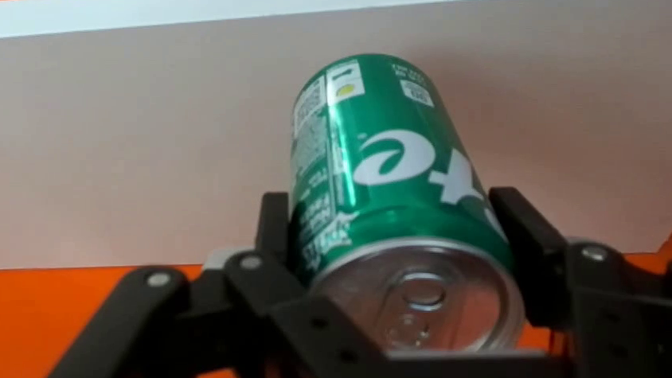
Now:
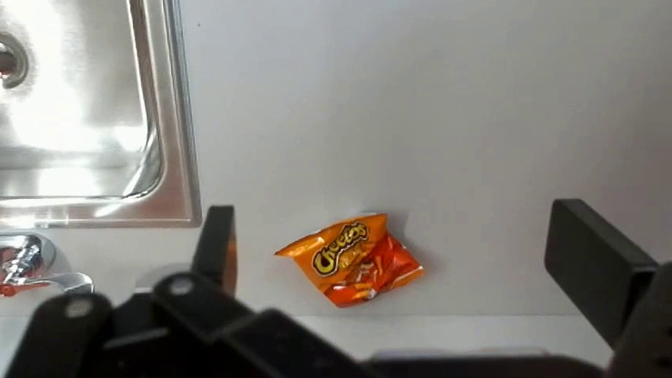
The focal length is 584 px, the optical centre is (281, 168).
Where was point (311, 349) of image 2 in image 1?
on the gripper
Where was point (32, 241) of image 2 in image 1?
out of view
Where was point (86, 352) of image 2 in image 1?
on the gripper
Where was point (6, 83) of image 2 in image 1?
out of view
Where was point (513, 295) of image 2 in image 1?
out of view
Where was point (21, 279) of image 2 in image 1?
out of view
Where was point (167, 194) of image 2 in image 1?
out of view
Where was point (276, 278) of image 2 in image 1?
out of view
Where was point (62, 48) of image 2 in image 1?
out of view
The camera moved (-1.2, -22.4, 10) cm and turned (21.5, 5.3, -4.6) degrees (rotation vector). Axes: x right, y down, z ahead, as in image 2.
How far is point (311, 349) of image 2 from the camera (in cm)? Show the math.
In image 1: it moves with the camera, so can't triangulate
Estimated depth: about 9.0 cm
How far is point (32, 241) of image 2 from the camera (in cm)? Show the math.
In image 1: out of view, so can't triangulate
Estimated depth: about 61.9 cm
